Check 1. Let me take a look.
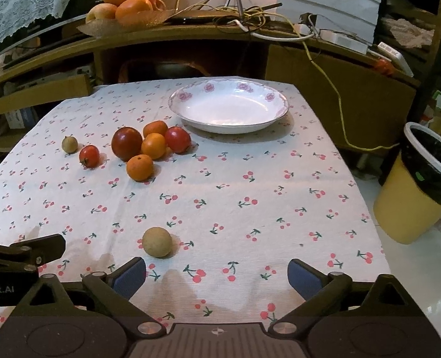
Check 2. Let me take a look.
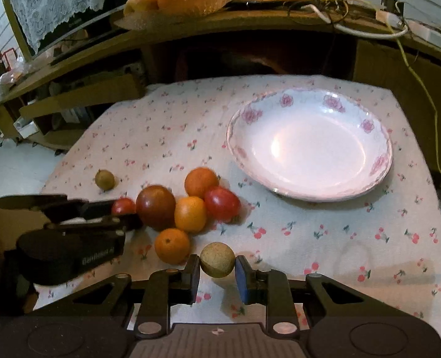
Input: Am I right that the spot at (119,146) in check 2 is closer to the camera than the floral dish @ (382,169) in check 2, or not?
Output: no
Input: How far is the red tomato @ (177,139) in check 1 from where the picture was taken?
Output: 27.7 centimetres
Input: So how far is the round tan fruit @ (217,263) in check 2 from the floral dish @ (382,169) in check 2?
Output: 17.9 centimetres
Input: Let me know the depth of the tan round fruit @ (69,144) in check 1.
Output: 28.7 centimetres
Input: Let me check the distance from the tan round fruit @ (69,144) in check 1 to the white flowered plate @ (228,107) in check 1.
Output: 25.6 centimetres
